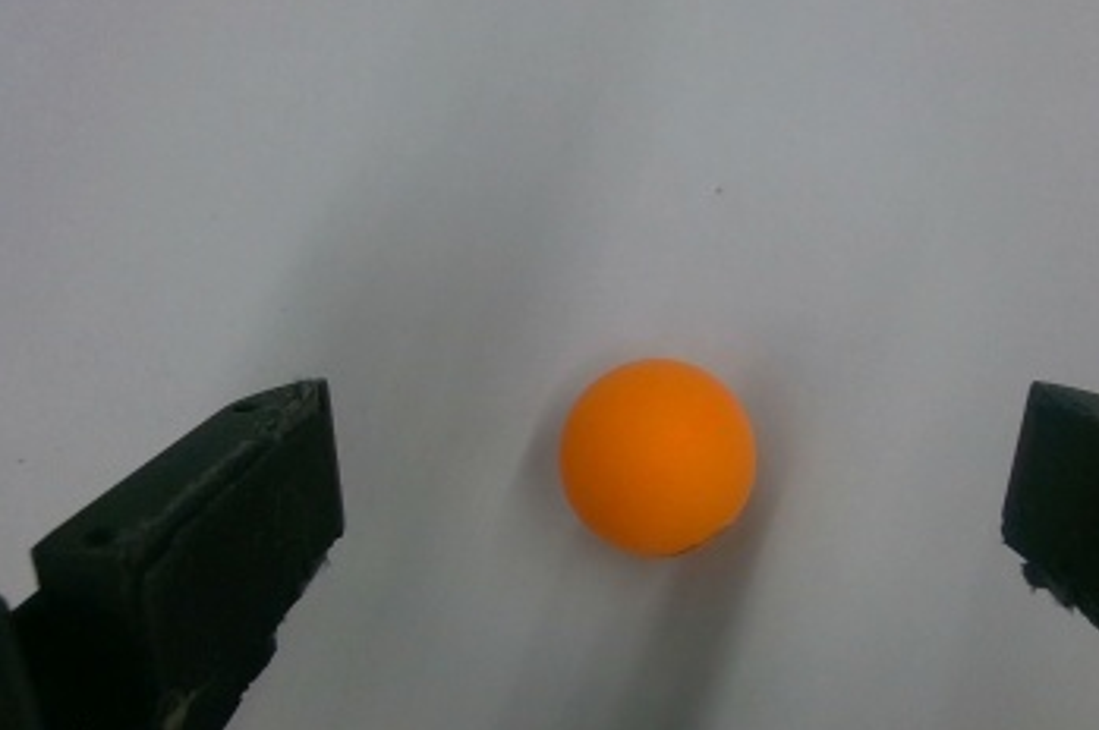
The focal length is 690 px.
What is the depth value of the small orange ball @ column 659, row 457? ~135 mm.
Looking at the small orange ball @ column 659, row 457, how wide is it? ~42 mm.
